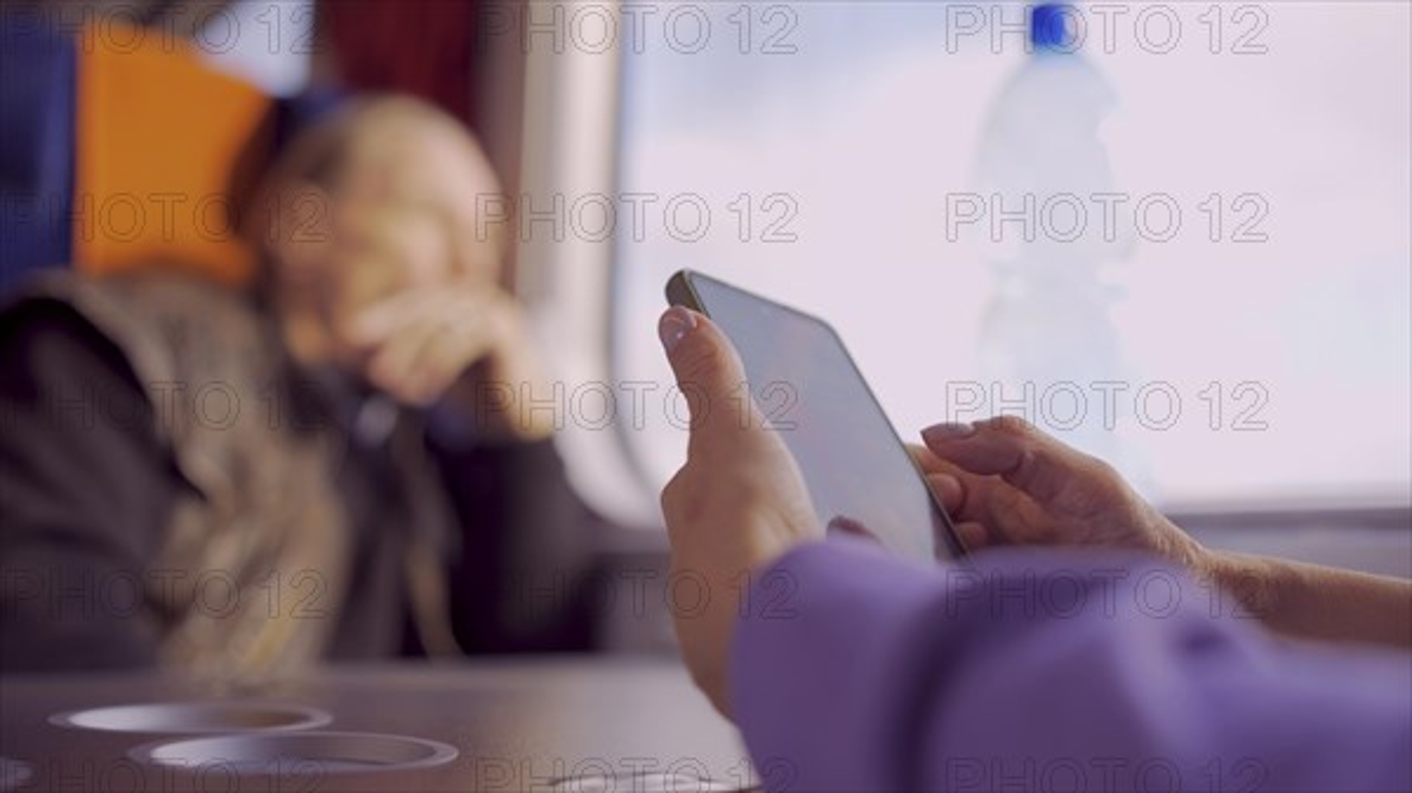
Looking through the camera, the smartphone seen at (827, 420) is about 650 mm away.
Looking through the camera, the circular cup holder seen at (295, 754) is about 705 mm away.
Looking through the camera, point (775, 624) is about 470 mm away.
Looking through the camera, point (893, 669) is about 441 mm away.
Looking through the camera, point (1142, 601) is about 440 mm away.
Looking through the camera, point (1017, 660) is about 433 mm away.
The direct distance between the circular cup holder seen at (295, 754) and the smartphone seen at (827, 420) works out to 196 mm.
